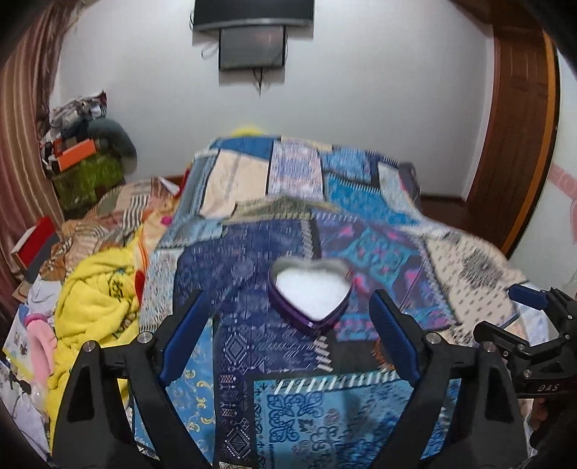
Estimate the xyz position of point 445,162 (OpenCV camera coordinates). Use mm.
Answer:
(1405, -635, 1560)

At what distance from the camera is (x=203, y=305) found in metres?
0.102

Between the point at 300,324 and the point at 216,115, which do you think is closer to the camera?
the point at 300,324

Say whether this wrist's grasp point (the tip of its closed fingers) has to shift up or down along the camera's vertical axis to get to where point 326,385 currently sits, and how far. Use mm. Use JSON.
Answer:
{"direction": "down", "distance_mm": 108}

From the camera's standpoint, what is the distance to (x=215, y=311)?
0.243 m

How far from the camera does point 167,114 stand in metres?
1.182

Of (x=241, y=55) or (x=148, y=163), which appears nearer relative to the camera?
(x=241, y=55)

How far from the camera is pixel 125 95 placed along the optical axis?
101.3 centimetres

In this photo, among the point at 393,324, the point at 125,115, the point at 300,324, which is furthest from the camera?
the point at 125,115

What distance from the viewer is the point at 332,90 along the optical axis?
1.212m

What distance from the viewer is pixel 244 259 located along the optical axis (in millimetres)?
297

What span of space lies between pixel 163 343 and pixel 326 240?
11.47 inches

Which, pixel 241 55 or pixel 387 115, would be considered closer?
pixel 241 55

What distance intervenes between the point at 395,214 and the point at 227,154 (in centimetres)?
55.0

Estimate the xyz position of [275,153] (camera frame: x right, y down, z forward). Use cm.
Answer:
(-4.8, -27.3, 73.3)

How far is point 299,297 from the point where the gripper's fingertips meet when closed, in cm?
11.8

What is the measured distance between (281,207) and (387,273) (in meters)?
0.256

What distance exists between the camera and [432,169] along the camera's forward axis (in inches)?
63.23

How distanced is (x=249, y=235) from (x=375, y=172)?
0.610 metres

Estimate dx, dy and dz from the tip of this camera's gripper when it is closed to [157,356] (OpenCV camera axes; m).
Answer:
(-0.047, 0.010, -0.071)

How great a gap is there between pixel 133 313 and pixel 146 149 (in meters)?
1.447

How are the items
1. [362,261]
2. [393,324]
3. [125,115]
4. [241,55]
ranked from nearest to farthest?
[393,324], [362,261], [241,55], [125,115]

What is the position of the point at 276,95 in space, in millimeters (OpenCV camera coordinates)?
(-84, -871, 1217)

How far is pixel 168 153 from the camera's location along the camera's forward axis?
1.347 m

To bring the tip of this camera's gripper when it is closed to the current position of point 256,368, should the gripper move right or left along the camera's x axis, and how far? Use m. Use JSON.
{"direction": "left", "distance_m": 0.032}

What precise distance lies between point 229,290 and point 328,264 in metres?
0.128

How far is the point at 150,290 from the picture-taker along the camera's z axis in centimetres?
30.8
